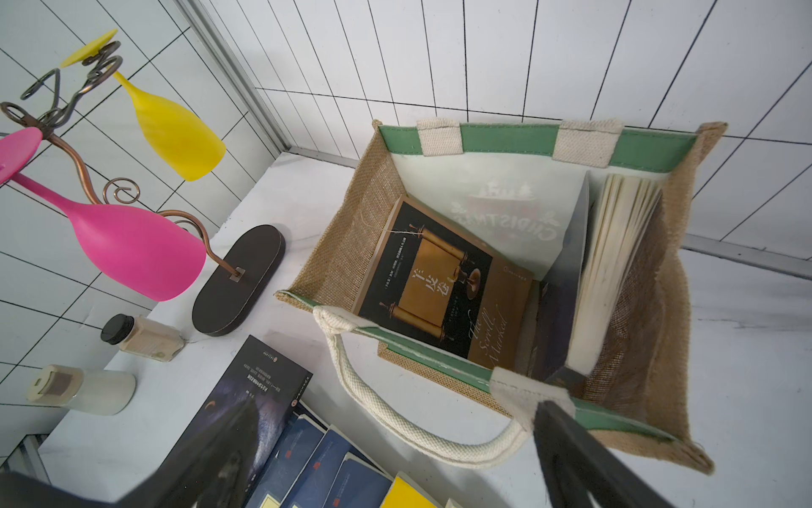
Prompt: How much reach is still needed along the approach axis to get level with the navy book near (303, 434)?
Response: 15.3 cm

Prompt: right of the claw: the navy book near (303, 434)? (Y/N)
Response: N

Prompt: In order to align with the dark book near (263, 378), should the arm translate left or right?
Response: left

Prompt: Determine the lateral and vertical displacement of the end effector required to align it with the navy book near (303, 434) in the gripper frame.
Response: 11.3 cm left; 24.9 cm down

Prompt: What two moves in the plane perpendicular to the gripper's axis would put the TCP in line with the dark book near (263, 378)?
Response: 18.6 cm left; 23.5 cm down

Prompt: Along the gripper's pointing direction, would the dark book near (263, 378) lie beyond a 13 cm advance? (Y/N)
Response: Y

